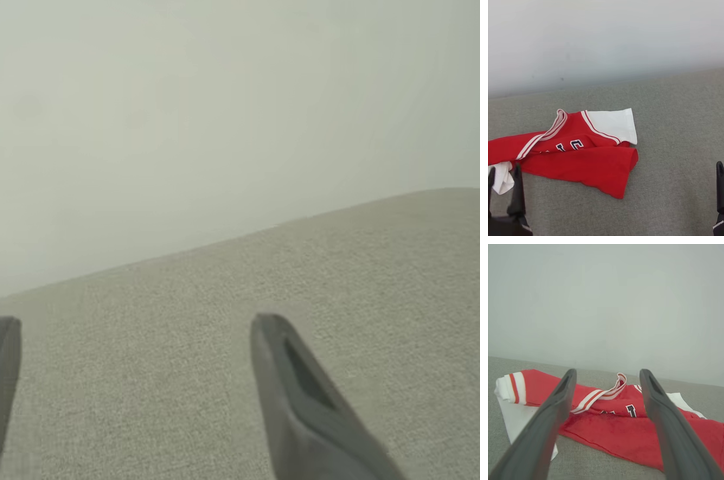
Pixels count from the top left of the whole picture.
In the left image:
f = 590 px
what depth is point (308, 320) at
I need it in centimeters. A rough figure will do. Around 36 cm.
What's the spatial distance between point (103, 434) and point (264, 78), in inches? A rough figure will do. Around 17 in.
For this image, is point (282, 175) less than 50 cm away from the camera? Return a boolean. False
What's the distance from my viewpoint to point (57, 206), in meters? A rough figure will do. Around 0.61 m.
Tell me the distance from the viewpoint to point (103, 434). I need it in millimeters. Around 289 mm.
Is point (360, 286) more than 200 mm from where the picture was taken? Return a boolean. True
